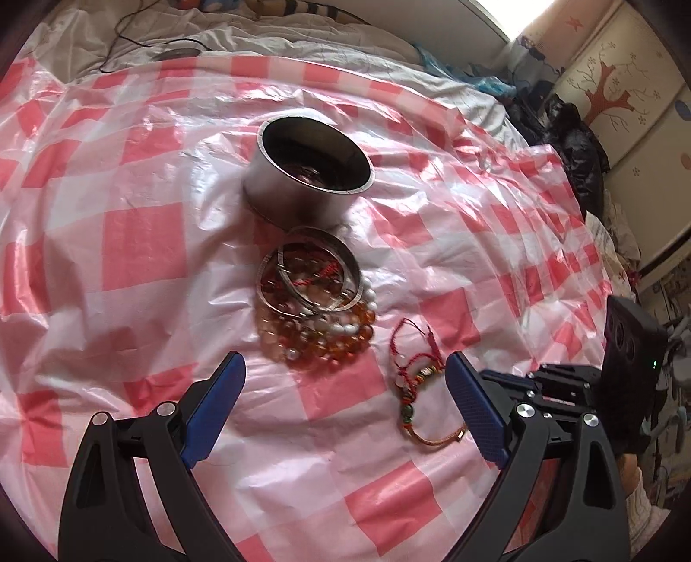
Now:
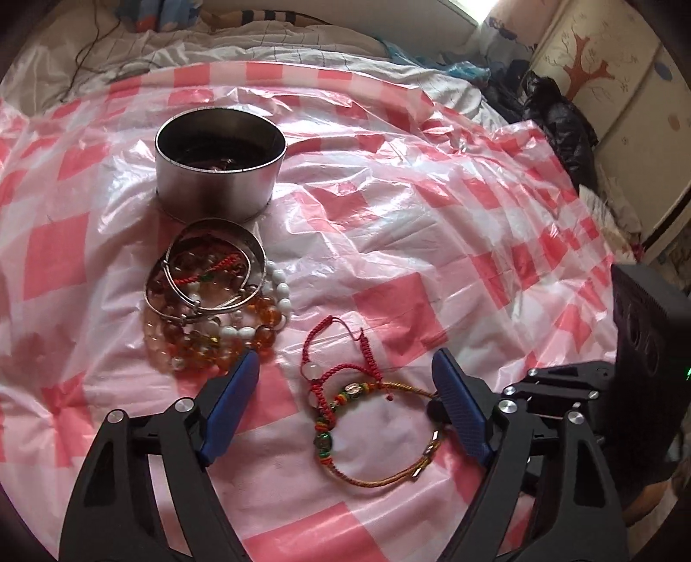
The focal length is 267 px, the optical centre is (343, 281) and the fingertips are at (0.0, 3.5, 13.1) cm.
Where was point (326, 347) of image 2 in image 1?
[405, 341]
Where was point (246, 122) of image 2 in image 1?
[331, 136]
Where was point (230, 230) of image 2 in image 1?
[326, 240]
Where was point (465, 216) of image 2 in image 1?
[494, 241]
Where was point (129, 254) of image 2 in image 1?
[230, 251]
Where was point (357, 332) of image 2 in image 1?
[426, 331]
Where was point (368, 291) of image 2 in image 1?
[429, 300]
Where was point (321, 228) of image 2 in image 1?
[392, 244]
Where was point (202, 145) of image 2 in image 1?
[286, 149]
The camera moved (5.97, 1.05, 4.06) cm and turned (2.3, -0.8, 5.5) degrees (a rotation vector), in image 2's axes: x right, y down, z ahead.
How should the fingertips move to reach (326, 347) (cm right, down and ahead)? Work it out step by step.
Match in image 1: (405, 341)
Lens distortion: small
Corrected for the turn = (405, 341) rotated by (-2.3, 0.8, -5.5) degrees = (416, 346)
Shift in x = 416 - 326 = 90 px
Pixels from centre = 416 - 343 = 73 px
Depth = (focal length × move right - pixels from centre × move ahead) / shift = (267 × 5.97 - 73 × 4.06) / 90 = (1593.99 - 296.38) / 90 = 1297.61 / 90 = 14.4 cm
Right of the camera = (x - centre x) × depth / focal length = (326 - 343) × 14.4 / 267 = -0.9 cm
Down from the camera = (y - centre y) × depth / focal length = (347 - 281) × 14.4 / 267 = 3.6 cm
From the fingertips = (right, down, depth) - fingertips = (-0.9, 3.6, 14.4) - (0.0, 3.5, 13.1) = (-0.9, 0.1, 1.3) cm
Is that point where the fingertips would close? maybe
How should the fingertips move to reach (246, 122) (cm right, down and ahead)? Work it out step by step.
Match in image 1: (331, 136)
Lens distortion: too large to triangulate
Depth ≈ 18.6 cm
Right of the camera ≈ -8.2 cm
Down from the camera ≈ -13.5 cm
From the fingertips = (right, down, depth) - fingertips = (-8.2, -13.5, 18.6) - (0.0, 3.5, 13.1) = (-8.2, -17.0, 5.5) cm
Is that point where the fingertips would close? no
